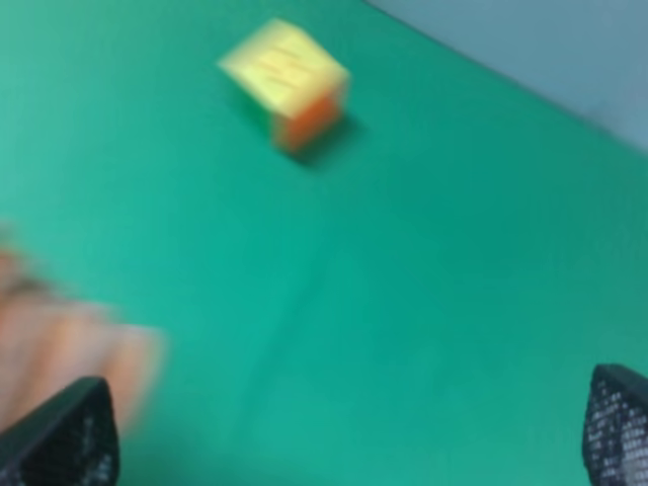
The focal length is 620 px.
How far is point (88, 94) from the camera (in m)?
0.48
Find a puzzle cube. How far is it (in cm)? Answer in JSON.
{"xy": [279, 66], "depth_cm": 44.6}
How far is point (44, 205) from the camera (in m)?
0.45
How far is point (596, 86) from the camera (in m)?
0.47
